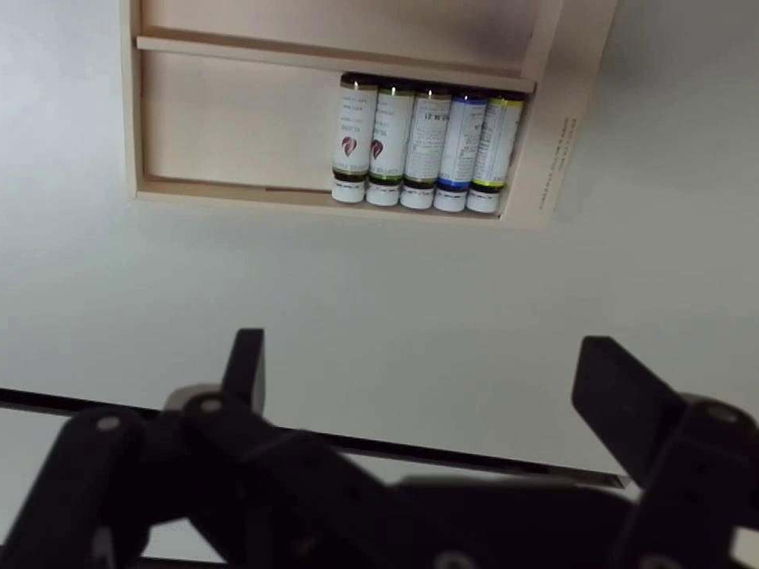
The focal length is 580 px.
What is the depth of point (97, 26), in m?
0.339
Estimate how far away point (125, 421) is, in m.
0.108
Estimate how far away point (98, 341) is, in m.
0.436
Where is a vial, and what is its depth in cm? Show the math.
Location: (359, 85)
Edge pixels: (349, 176), (360, 75)
Apparent size = √((360 - 349)² + (176 - 75)²) = 102 px
Real size ≈ 6.1 cm
Distance = focal length × real size / apparent size = 580 × 6.1 / 102 = 34.7 cm
